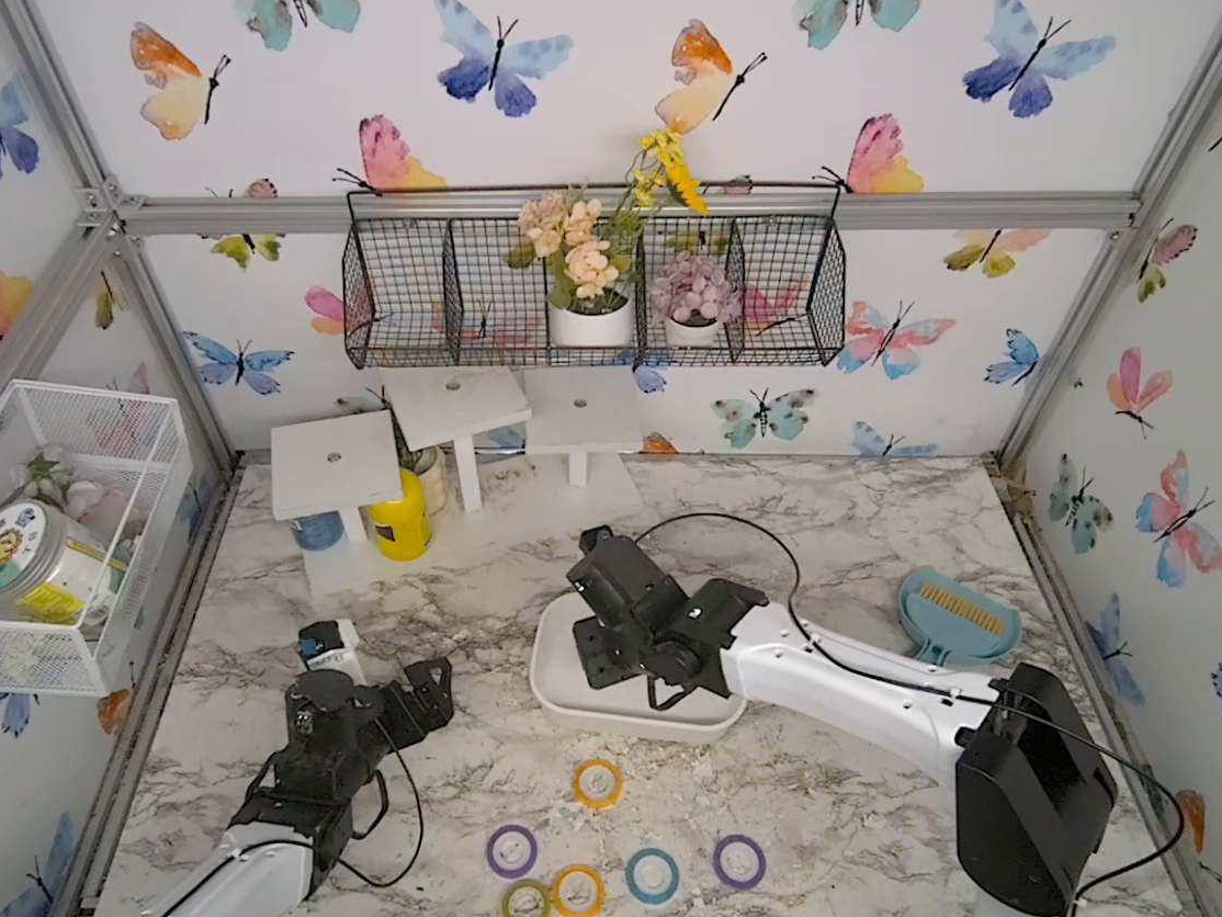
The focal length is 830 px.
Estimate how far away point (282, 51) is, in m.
0.842
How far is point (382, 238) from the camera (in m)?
0.957
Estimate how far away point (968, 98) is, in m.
0.886
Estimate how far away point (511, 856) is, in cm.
86.7
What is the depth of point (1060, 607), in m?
1.125
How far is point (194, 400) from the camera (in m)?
1.154
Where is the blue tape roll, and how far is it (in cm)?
(652, 875), 85.7 cm
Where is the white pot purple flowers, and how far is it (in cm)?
(692, 296), 88.7 cm
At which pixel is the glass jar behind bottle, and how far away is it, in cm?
(438, 463), 111.1 cm
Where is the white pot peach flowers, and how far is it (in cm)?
(588, 257), 82.8 cm
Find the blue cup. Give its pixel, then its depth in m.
(324, 531), 1.078 m
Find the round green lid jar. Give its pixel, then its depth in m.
(22, 546), 0.643 m
